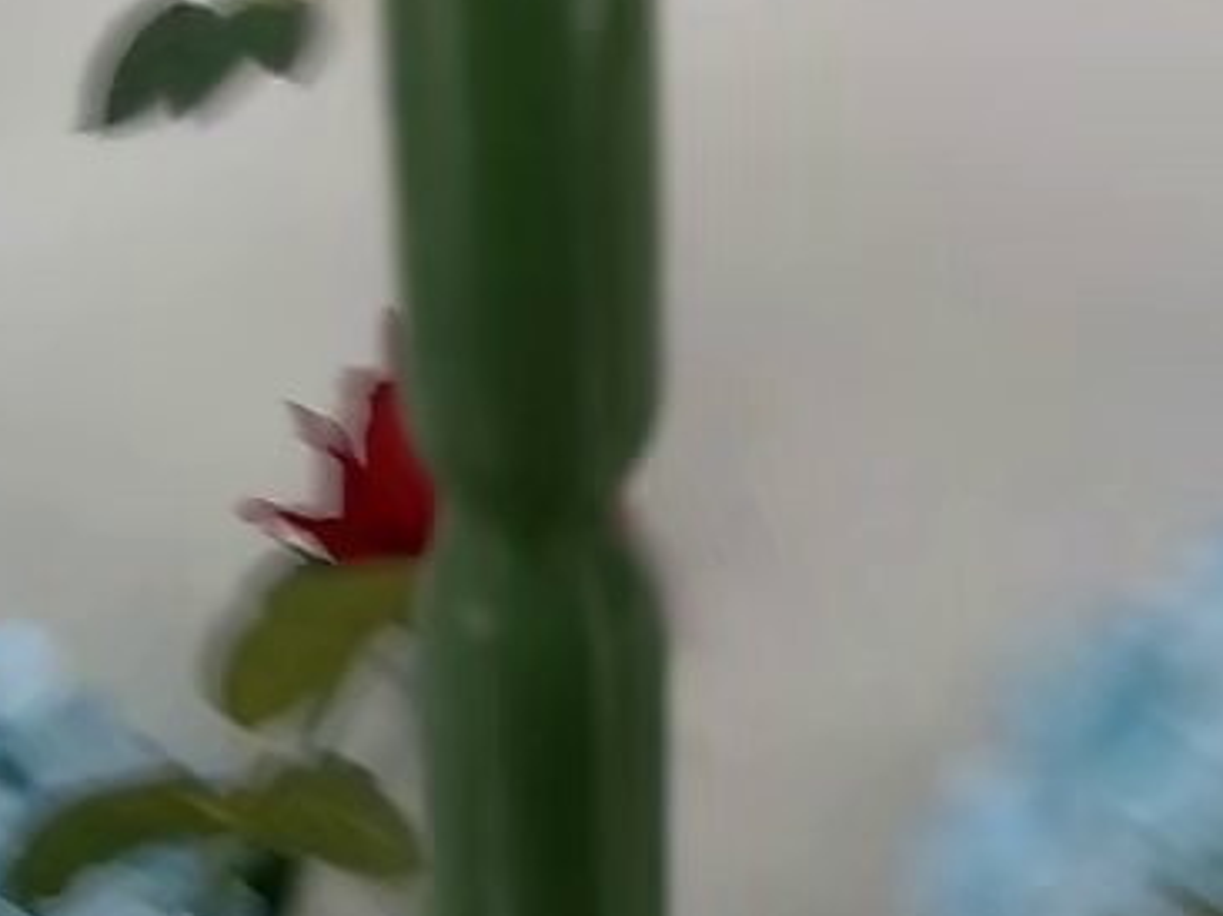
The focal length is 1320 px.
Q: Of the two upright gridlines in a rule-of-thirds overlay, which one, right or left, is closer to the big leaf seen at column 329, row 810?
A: left
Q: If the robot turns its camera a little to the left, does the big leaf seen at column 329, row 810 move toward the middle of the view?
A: yes
